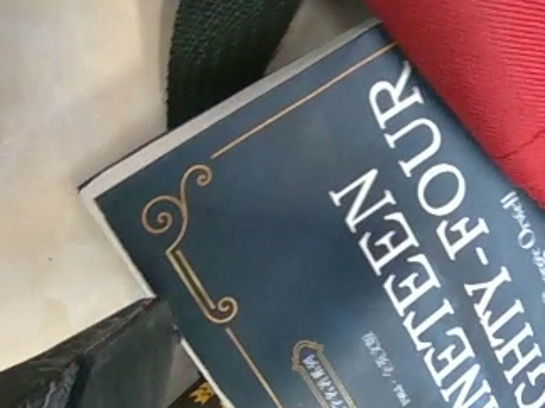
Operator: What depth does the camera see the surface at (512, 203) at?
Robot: 17.9 cm
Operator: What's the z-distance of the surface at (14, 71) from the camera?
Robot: 16.5 cm
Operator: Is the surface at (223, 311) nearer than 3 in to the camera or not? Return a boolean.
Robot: False
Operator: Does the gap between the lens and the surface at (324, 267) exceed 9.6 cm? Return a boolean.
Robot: True
